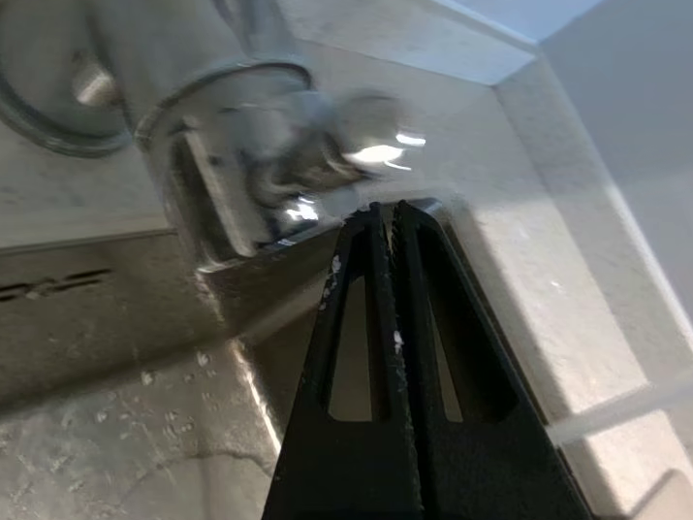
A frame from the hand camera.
[request] Is pixel (64, 424) nearer to the point the photo was taken from than pixel (655, 0)?
[reply] Yes.
[request] Depth reading at pixel (212, 336)? Give it in m. A rough figure will do. Just the number.
[reply] 0.45
[request] Does the gap between the lens and pixel (684, 236) exceed 0.78 m?
[reply] No.
[request] For this photo, is pixel (616, 224) or pixel (173, 406) closer to the camera?
[reply] pixel (173, 406)
[request] Need depth of pixel (147, 299) from the camera. Give it in m. A rough figure will do. Just the number.
[reply] 0.30
[request] Based on this photo, what's the distance between pixel (684, 236) and pixel (655, 0)? Give it in m. A rough figure will do. Just the number.
[reply] 0.18
[request] Calculate the distance from pixel (212, 336) to pixel (64, 424). Give it in m. A rough figure will do. Just the number.
[reply] 0.12
[request] Not the pixel distance, the real one: how far is pixel (616, 224) from pixel (173, 406)? Give it in m. A rough figure will do. Just the number.
[reply] 0.37
